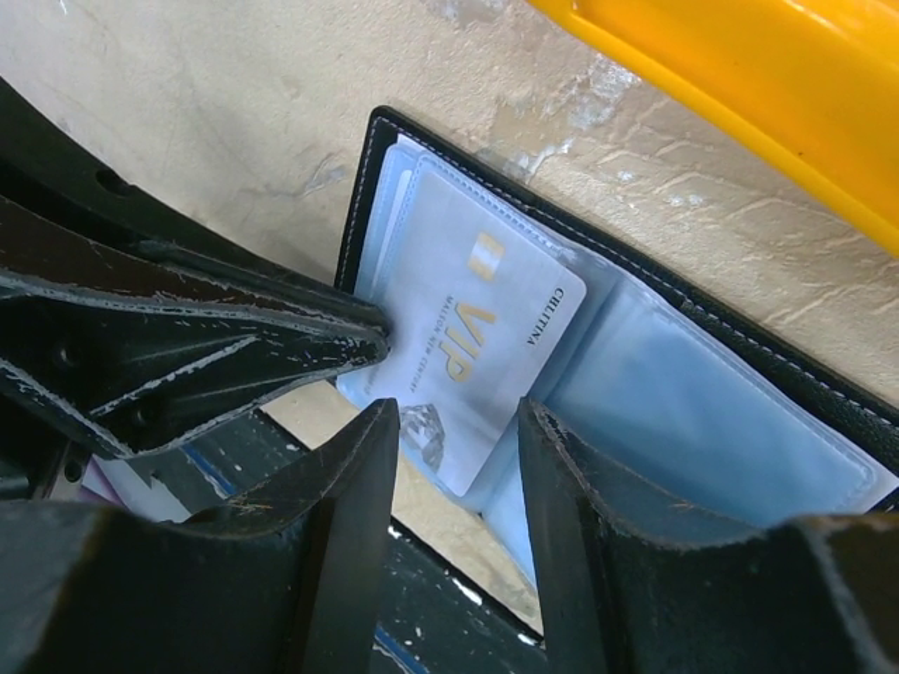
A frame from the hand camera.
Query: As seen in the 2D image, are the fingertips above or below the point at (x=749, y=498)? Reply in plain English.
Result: In the 2D image, the fingertips are above the point at (x=749, y=498).
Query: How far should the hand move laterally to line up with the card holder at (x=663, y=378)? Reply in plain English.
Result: Should be 47 mm to the right.
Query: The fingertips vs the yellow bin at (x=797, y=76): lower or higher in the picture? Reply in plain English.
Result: In the picture, the fingertips appear lower than the yellow bin at (x=797, y=76).
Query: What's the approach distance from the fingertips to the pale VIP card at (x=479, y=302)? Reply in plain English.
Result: That'd be 22 mm.
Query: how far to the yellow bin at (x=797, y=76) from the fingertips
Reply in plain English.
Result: 106 mm, roughly.
